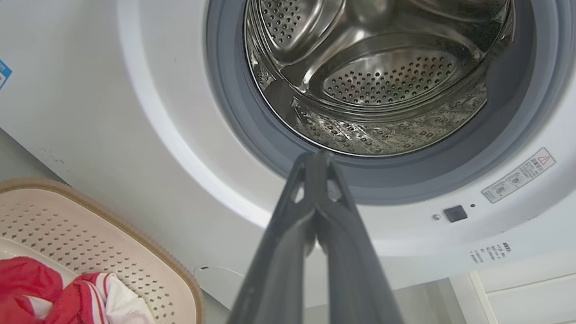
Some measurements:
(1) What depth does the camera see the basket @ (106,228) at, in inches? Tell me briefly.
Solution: Approximately 16.2 inches.
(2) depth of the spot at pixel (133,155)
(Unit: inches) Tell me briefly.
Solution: Somewhere near 16.5 inches.
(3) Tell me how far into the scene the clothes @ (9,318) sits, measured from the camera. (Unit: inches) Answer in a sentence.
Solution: It's about 14.0 inches away.
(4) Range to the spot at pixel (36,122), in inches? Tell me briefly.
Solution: Close to 16.9 inches.
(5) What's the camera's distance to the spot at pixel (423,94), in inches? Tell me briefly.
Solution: Close to 27.2 inches.
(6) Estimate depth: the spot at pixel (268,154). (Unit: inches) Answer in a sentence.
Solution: The depth is 15.4 inches.
